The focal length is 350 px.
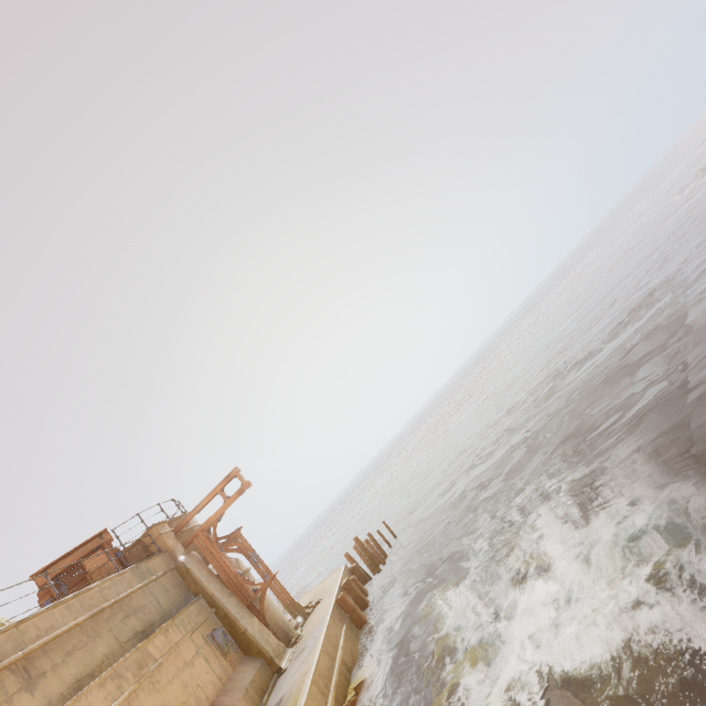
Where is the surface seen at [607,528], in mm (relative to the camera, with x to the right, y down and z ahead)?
(5813, 4023, 8070)

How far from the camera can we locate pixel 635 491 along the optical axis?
27.9ft

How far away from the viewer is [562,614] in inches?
265

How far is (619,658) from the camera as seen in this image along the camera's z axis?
208 inches

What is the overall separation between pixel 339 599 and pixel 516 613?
8099mm

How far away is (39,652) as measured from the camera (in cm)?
785

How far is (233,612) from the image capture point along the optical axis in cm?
1277

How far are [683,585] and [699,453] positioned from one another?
4.09m

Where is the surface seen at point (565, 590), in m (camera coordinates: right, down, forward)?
(4.30, 4.81, 7.14)

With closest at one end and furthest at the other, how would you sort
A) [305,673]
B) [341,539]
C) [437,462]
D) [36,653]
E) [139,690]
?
[36,653] → [139,690] → [305,673] → [437,462] → [341,539]

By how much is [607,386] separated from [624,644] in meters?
12.7

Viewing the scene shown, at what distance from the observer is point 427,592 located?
1413 cm

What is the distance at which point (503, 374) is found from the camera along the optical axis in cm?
4925

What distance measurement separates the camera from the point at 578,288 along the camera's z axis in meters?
56.9

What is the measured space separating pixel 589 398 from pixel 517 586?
10.4 m

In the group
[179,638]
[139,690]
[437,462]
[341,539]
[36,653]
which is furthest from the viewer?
[341,539]

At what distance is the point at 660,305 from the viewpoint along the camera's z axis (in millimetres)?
18281

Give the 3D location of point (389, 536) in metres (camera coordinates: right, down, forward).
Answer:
(2.91, 14.45, 27.78)

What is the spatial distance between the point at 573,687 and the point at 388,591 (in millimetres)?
14311

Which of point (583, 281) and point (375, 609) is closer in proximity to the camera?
point (375, 609)

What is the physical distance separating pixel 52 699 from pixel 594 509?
42.6 feet

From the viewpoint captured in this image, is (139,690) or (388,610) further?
(388,610)

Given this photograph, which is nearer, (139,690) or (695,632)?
(695,632)
